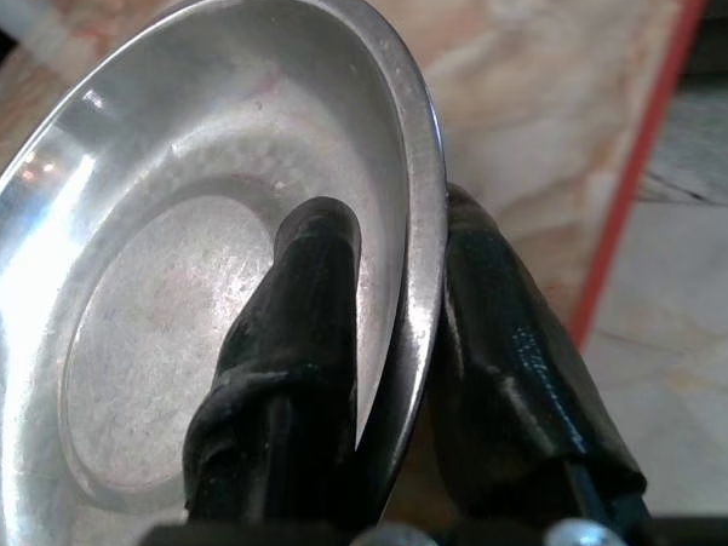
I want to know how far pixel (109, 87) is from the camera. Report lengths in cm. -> 17.7
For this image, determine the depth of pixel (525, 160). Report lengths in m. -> 0.137
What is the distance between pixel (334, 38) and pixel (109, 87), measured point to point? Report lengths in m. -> 0.105
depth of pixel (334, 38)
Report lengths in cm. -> 11.8
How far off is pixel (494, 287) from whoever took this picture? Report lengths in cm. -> 6.4
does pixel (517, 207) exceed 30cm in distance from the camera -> No
